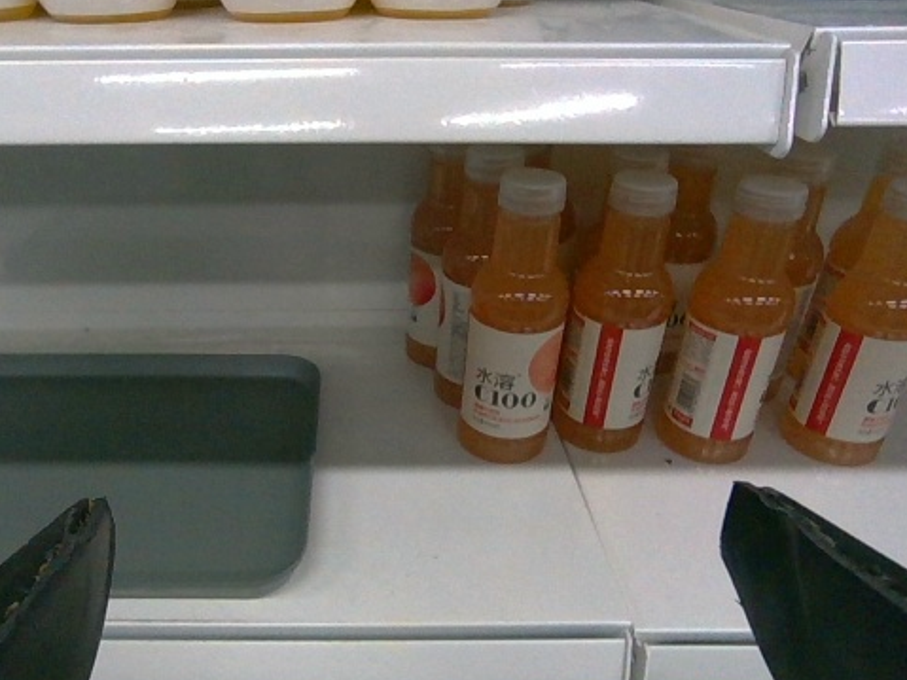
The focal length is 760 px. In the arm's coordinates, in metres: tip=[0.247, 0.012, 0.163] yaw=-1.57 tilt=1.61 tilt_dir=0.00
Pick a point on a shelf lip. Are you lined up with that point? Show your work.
Shelf lip: at (582, 67)
Where the gripper would land, going straight down: below the picture
Error right in the picture ≈ 0.070 m
Error up in the picture ≈ 0.207 m
Picture right, in the arm's axes = (cos(yaw), sin(yaw)) = (cos(-1.57), sin(-1.57)) = (0.001, -1.000)
Picture up, in the arm's axes = (-sin(yaw), cos(yaw)) = (1.000, 0.001)
Move = error right × picture right + error up × picture up = 0.070 × (0.001, -1.000) + 0.207 × (1.000, 0.001) = (0.207, -0.070) m
Goal = tip + move = (0.247, 0.012) + (0.207, -0.070) = (0.454, -0.058) m
Length of the move = √(0.207² + (-0.070)²) = 0.219 m
Lined up (within 0.02 m)? 0.219 ≥ 0.02, so no
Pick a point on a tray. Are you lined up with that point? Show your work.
Tray: at (228, 527)
Where the gripper would land, going straight down: below the picture
Error right in the picture ≈ -0.086 m
Error up in the picture ≈ 0.278 m
Picture right, in the arm's axes = (cos(yaw), sin(yaw)) = (cos(-1.57), sin(-1.57)) = (0.001, -1.000)
Picture up, in the arm's axes = (-sin(yaw), cos(yaw)) = (1.000, 0.001)
Move = error right × picture right + error up × picture up = -0.086 × (0.001, -1.000) + 0.278 × (1.000, 0.001) = (0.278, 0.086) m
Goal = tip + move = (0.247, 0.012) + (0.278, 0.086) = (0.525, 0.098) m
Length of the move = √(0.278² + 0.086²) = 0.291 m
Lined up (within 0.02 m)? 0.291 ≥ 0.02, so no
